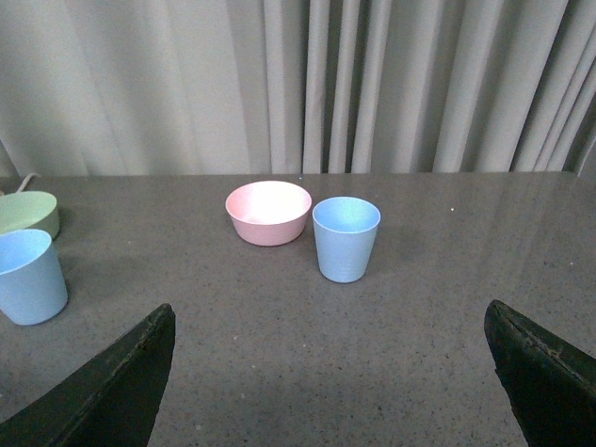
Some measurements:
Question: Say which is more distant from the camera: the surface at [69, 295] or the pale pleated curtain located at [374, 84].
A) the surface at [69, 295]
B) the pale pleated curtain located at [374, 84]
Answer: B

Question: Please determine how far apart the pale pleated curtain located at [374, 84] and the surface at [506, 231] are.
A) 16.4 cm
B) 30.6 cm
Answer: B

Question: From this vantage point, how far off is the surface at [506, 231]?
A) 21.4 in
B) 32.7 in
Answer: A

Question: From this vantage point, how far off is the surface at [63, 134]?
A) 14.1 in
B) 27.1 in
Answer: B

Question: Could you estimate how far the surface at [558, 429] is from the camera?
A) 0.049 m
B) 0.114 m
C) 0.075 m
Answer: C

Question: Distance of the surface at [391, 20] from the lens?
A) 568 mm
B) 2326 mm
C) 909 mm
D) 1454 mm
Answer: A

